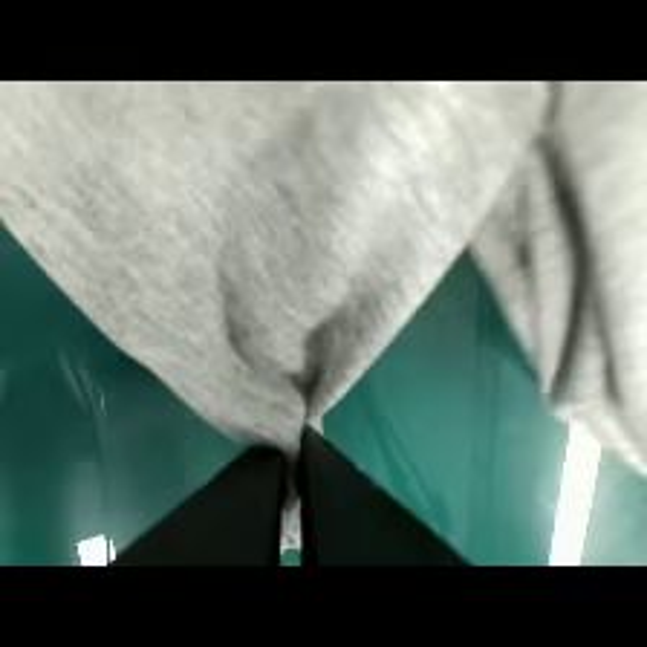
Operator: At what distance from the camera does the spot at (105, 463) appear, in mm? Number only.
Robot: 184
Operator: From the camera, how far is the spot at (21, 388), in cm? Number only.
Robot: 16.9
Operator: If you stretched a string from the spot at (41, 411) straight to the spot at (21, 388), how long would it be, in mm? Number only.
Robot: 8
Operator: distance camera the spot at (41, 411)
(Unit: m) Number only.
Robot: 0.173
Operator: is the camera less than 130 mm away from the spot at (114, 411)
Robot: no
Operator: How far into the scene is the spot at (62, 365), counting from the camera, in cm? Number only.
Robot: 16.9
